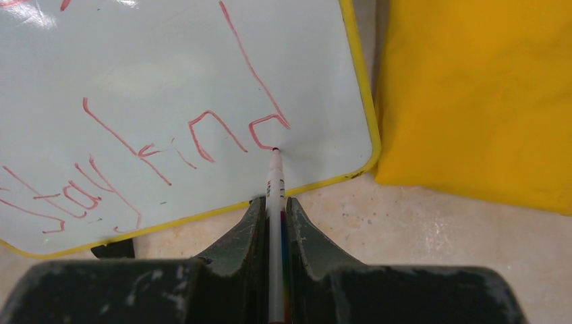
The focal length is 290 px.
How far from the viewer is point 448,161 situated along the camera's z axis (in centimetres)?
20.1

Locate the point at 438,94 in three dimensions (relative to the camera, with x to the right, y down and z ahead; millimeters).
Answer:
(109, -50, 207)

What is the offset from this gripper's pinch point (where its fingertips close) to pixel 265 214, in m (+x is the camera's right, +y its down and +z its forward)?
(-0.005, 0.001, -0.029)

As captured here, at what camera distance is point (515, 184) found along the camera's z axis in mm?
191

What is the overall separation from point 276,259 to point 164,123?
0.426ft

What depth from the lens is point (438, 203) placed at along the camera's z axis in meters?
0.23

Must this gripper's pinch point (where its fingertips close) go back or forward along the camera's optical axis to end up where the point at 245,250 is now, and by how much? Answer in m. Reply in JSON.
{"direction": "back", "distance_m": 0.067}

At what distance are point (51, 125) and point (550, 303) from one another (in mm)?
369

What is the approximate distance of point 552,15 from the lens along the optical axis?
19.0 centimetres

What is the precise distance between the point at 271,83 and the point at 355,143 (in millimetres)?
71

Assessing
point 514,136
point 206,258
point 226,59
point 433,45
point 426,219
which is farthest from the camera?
point 426,219

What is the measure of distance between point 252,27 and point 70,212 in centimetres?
22.5

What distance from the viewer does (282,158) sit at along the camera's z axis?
8.21 inches

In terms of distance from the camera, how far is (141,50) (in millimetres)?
159

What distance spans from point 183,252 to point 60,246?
12.2 centimetres

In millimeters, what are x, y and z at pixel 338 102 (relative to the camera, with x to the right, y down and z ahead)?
(32, -37, 179)

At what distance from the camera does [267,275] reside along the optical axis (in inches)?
3.96

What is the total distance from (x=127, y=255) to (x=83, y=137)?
5.75 inches

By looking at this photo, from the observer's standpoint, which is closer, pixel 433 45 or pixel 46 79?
pixel 46 79

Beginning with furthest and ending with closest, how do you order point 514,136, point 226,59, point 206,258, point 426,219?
point 426,219
point 514,136
point 226,59
point 206,258

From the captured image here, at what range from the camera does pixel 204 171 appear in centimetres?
21.7

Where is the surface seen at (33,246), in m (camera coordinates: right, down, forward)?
(-0.246, 0.080, 0.280)

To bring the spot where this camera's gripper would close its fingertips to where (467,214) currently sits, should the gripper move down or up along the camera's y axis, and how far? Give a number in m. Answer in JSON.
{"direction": "down", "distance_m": 0.020}

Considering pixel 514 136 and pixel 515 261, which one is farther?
pixel 515 261

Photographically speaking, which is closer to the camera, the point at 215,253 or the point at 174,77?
the point at 215,253

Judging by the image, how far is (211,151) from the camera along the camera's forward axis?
0.20m

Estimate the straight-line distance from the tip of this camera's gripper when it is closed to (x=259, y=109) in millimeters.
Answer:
65
